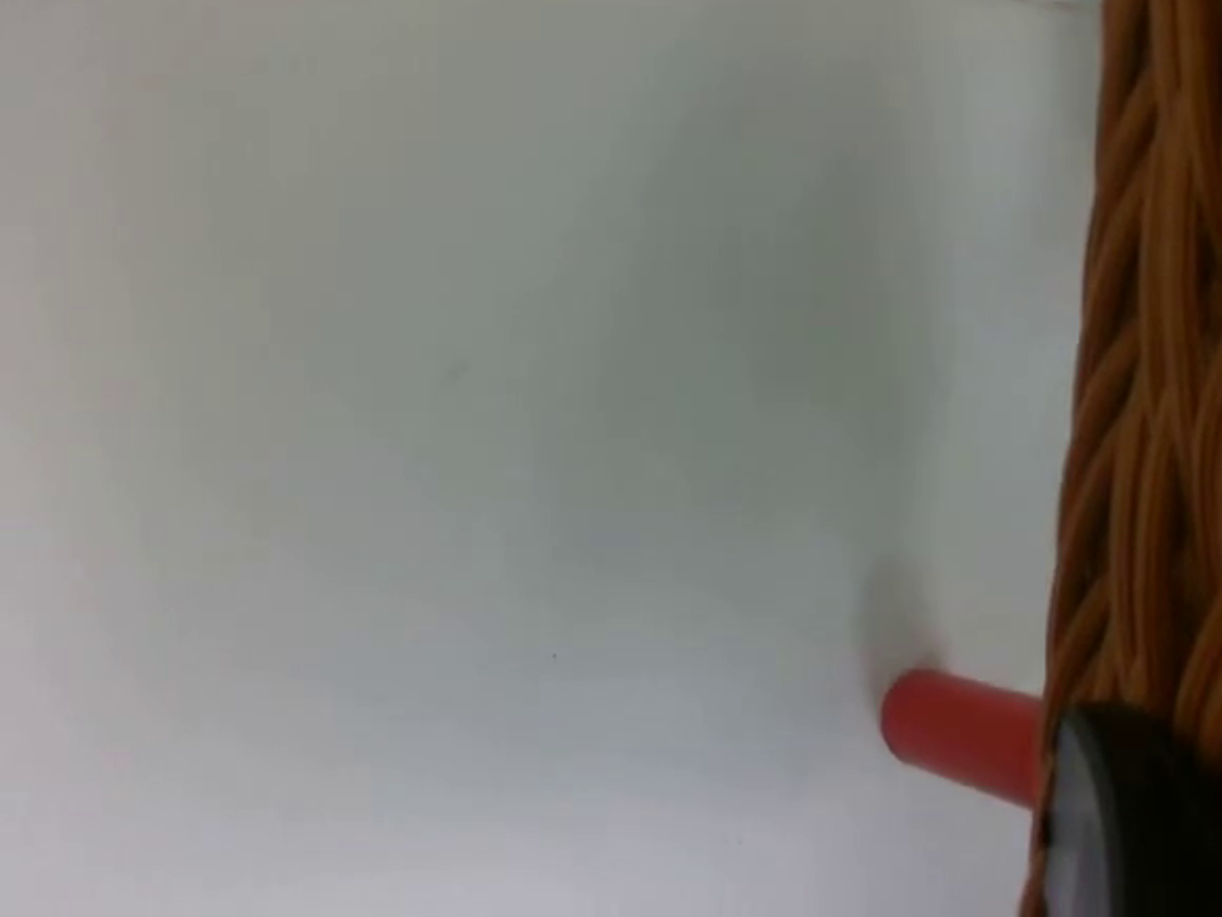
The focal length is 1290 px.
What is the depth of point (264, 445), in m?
0.31
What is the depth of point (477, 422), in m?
0.33
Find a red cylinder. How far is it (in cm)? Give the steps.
Pixel: (972, 732)
Edges: (951, 779), (977, 684)
Apparent size = sqrt((977 - 951)**2 + (779 - 684)**2) = 98 px
True size ~ 2.7 cm
Distance from the camera = focal length * true size / apparent size = 1290 * 2.7 / 98 = 35.5 cm
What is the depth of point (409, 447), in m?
0.32
